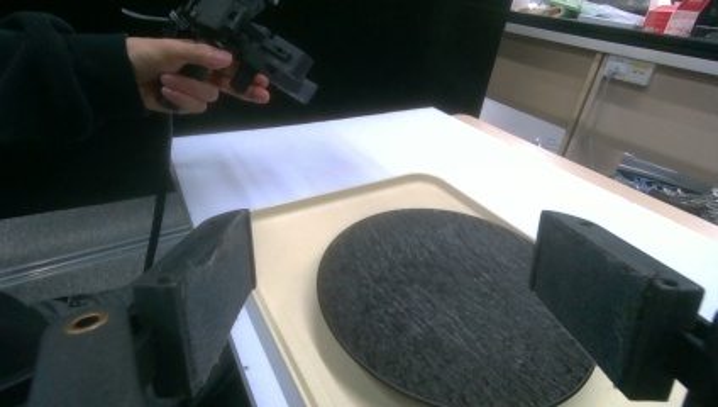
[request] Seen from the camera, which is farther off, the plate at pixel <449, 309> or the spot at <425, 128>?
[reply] spot at <425, 128>
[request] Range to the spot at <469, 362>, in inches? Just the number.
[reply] 9.5
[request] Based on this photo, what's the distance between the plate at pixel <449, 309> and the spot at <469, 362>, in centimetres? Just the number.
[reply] 4.5
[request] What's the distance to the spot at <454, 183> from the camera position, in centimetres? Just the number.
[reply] 48.5
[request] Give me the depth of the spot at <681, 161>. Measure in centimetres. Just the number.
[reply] 104.5
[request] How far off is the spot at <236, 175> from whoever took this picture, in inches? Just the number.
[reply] 18.2
